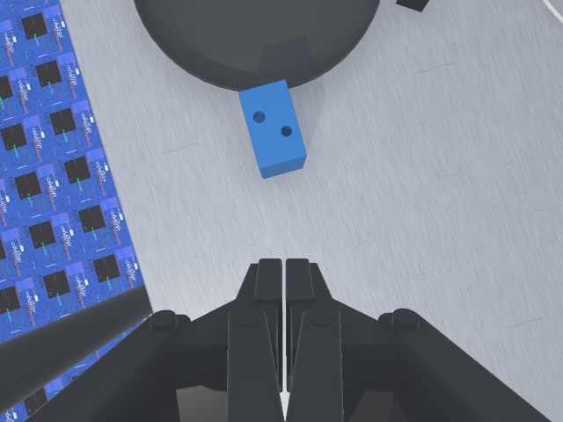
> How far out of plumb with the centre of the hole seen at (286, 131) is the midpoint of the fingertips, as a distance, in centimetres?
10.1 centimeters
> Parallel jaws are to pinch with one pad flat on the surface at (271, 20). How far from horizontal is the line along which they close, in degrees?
90°
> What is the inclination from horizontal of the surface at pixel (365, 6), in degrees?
35°
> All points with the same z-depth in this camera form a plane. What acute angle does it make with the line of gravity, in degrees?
88°
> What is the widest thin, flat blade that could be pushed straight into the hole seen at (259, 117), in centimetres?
1.0 centimeters
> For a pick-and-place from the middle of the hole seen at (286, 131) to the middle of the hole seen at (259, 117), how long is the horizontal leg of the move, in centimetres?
2.6 centimeters
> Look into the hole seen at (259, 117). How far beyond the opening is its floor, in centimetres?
1.2 centimeters
